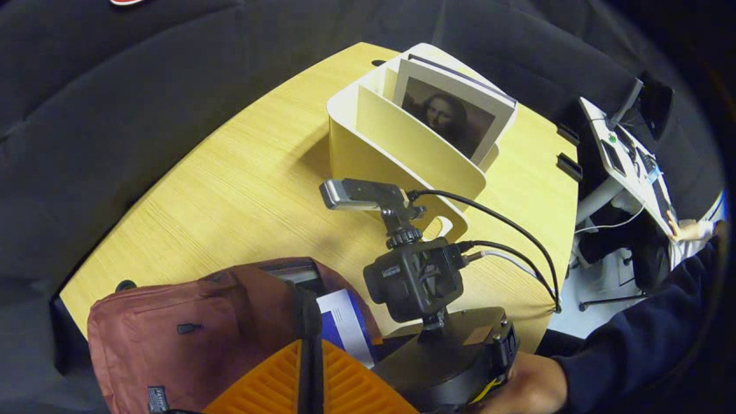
Could you figure out which of the portrait-cover book located at 449,112 and pixel 515,289 is farther away?
Answer:
Pixel 515,289.
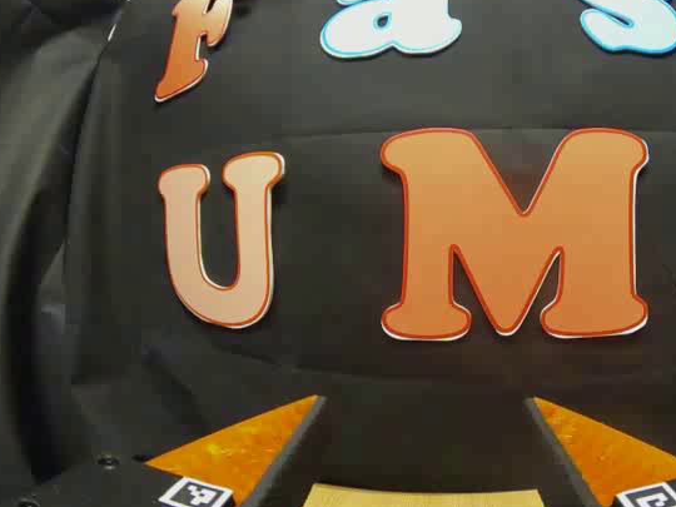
Could you figure out which of pixel 458,160 and pixel 311,219 is farther away?
Answer:
Pixel 311,219.
